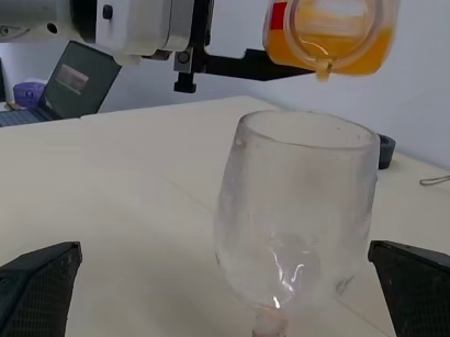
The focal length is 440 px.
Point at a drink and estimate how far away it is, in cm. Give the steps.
Location: (327, 42)
Endpoints: (267, 14), (394, 32)
Span in the image = sqrt((394 - 267)^2 + (32 - 14)^2) = 128 px
Actual span ≈ 5.3 cm
Depth = focal length * actual span / span in the image = 440 * 5.3 / 128 = 18.2 cm
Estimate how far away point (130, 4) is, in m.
0.177
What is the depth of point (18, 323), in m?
0.068
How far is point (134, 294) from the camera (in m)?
0.357
